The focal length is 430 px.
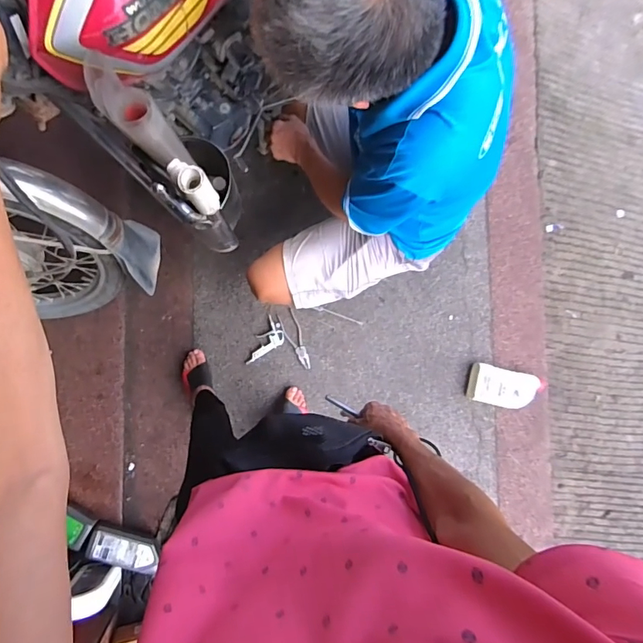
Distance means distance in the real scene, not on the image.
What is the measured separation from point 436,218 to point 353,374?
0.585 m

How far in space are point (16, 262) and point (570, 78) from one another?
6.669 feet

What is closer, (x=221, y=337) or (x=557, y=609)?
(x=557, y=609)

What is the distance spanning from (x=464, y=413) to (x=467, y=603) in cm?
127.0

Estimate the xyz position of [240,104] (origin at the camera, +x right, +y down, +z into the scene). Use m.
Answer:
(-0.187, -0.483, 0.962)

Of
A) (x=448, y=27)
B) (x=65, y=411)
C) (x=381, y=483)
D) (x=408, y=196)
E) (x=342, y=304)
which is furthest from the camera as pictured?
(x=342, y=304)

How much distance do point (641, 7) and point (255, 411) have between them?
2158mm

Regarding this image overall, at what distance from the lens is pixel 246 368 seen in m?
1.316

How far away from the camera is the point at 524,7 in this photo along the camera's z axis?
164.4cm

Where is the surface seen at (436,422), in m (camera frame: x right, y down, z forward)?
(0.360, 0.330, 1.422)

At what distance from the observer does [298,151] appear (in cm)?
106.1

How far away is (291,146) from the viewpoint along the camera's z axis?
107.5 centimetres

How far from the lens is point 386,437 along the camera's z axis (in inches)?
24.01

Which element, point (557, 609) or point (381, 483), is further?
point (381, 483)

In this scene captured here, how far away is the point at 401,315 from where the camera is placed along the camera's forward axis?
56.89 inches

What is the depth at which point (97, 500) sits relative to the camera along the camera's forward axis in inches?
45.53

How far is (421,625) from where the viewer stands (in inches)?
9.55

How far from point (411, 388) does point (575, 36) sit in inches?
57.03

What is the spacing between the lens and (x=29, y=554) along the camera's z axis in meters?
0.194

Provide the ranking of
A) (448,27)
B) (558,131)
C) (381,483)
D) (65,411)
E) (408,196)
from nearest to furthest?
1. (381,483)
2. (448,27)
3. (408,196)
4. (65,411)
5. (558,131)

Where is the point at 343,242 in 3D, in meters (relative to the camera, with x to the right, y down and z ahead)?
(0.045, -0.190, 1.072)

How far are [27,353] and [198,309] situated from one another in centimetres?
111.3

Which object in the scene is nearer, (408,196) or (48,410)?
(48,410)
